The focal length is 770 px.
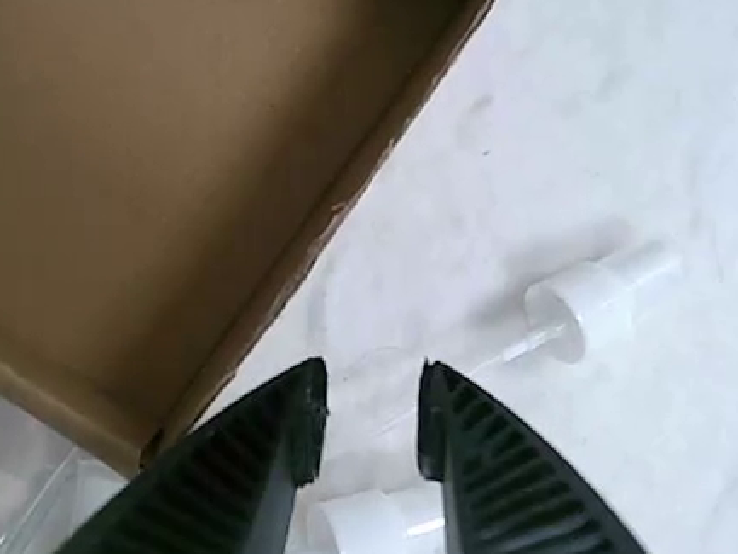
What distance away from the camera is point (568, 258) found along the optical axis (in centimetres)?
24.3

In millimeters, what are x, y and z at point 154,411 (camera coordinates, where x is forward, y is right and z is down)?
(190, -53, 33)

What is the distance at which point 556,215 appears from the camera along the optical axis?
0.245 m

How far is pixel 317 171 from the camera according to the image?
21.3 centimetres

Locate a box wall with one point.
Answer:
(382, 150)

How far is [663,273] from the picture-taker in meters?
0.248

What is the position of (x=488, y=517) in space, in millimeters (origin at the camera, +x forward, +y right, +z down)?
(96, 15, 31)

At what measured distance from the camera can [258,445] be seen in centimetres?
11.4

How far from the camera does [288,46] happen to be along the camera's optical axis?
0.221 metres

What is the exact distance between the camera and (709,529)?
9.26 inches

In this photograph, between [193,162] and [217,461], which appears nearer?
[217,461]

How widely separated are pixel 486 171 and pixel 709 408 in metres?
0.104

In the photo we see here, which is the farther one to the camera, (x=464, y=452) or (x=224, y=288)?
(x=224, y=288)

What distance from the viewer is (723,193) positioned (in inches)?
10.20

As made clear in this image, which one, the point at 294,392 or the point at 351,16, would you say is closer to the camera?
the point at 294,392

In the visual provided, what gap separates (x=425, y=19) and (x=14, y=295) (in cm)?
13.7

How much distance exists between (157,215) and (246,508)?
11.7 cm
